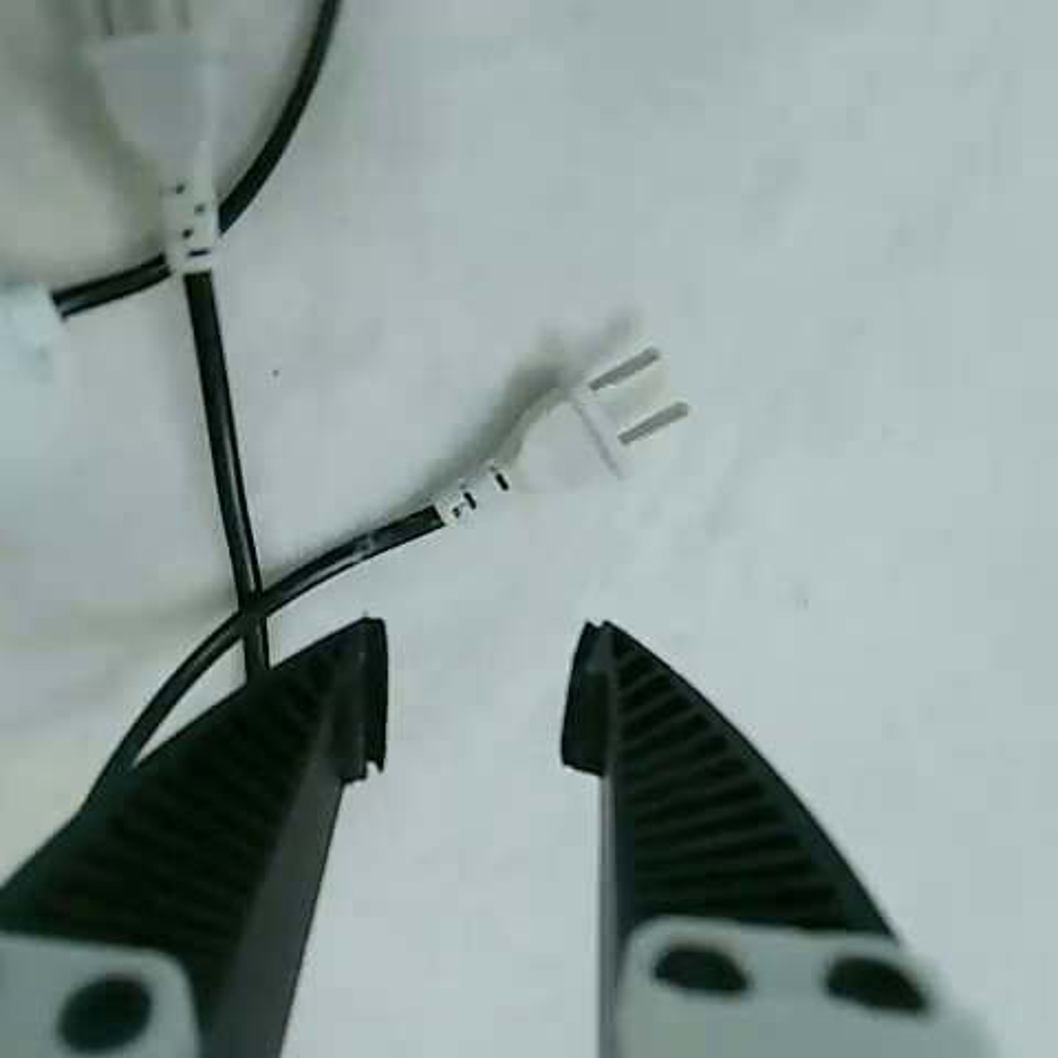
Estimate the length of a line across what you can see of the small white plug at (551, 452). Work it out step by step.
Real size ≈ 5.0 cm
Edges: (438, 512), (653, 399)
Apparent size = √((653 - 438)² + (512 - 399)²) = 243 px
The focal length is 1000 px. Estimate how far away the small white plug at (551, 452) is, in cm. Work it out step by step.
Depth = focal length × real size / apparent size = 1000 × 5.0 / 243 = 20.6 cm
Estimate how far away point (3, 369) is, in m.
0.186
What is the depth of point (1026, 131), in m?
0.202
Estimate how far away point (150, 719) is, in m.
0.204
